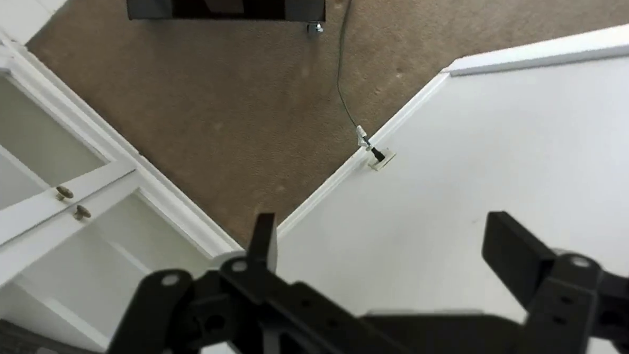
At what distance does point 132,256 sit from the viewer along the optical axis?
1.113m

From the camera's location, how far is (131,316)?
0.309ft

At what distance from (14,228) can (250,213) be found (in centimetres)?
104.3

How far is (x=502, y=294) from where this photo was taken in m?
0.548

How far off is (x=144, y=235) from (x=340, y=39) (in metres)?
1.066

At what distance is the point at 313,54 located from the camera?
5.257 ft

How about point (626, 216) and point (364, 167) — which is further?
point (364, 167)

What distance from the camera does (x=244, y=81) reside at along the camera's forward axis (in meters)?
1.588

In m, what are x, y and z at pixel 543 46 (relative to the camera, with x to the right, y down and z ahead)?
(0.663, -0.377, 1.136)

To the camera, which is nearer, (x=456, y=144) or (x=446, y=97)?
(x=456, y=144)

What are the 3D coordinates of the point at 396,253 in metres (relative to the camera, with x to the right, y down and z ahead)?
(0.180, 0.168, 0.855)

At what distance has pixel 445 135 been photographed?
1202 millimetres

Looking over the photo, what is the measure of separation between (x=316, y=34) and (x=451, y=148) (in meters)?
0.795

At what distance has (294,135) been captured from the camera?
1.670m

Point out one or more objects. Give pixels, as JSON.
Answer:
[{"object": "cable", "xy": [340, 62]}]

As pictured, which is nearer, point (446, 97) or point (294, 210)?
point (446, 97)

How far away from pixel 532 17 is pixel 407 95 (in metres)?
0.646

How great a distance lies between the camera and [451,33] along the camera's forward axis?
5.520 ft
